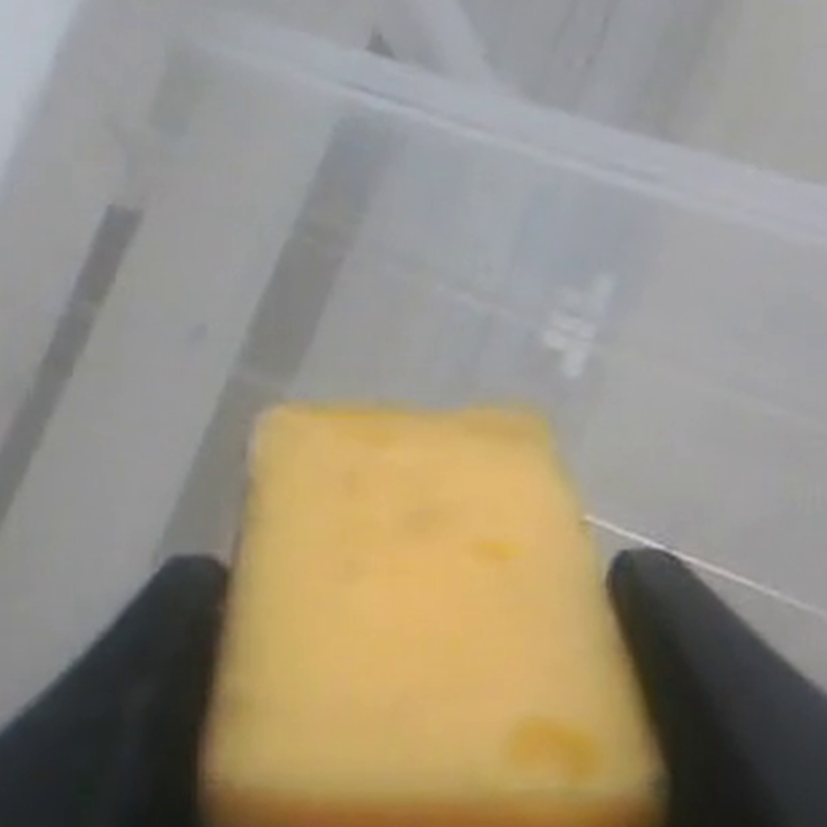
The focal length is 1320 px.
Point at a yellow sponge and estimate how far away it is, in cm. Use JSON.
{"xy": [424, 734], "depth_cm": 9.2}
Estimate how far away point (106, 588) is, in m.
0.20
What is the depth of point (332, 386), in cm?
23.9
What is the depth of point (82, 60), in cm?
14.9
